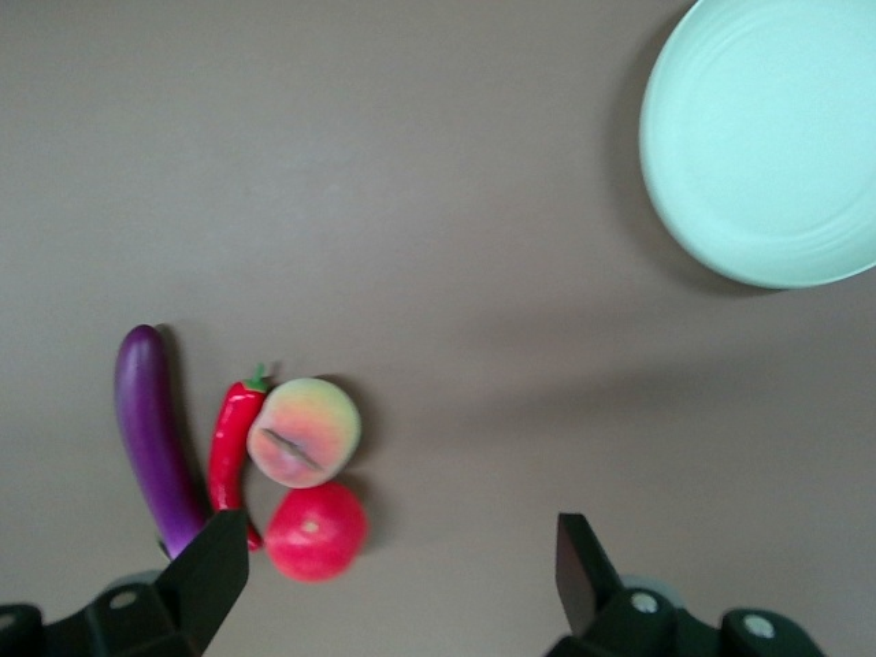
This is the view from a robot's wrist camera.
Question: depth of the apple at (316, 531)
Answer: 39.4 cm

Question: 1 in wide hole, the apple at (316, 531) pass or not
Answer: no

